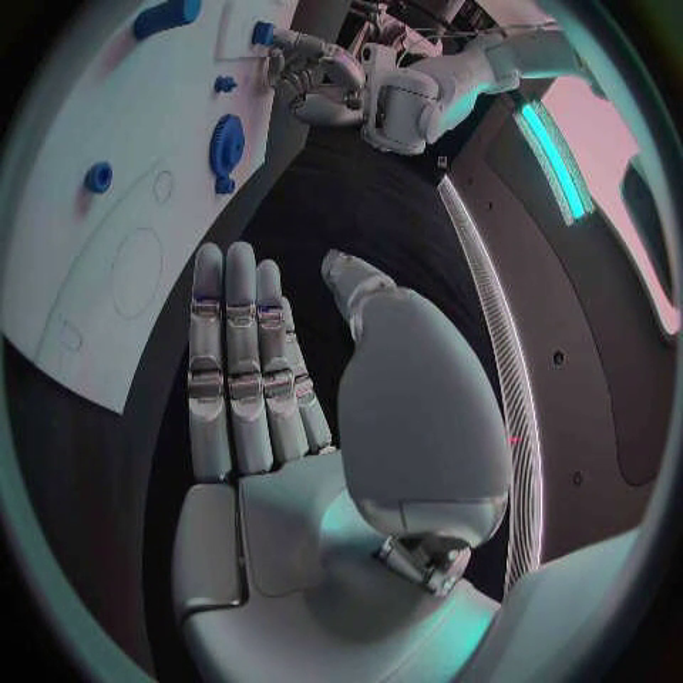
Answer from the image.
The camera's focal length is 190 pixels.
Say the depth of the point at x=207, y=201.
It's roughly 173 millimeters from the lens.

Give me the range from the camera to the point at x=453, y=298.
The point at x=453, y=298 sits about 1178 millimeters away.

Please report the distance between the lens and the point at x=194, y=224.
It's 165 millimeters away.

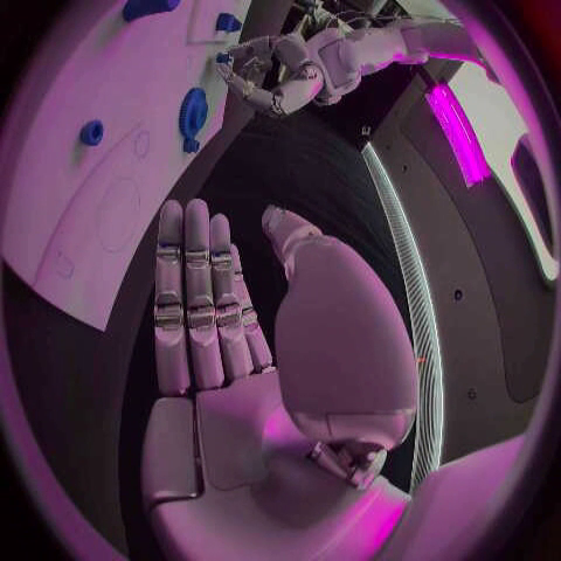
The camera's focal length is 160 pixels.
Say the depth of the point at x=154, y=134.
It's roughly 110 millimeters from the lens.

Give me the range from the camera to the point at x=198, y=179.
The point at x=198, y=179 sits about 309 millimeters away.

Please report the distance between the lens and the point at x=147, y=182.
It's 133 millimeters away.

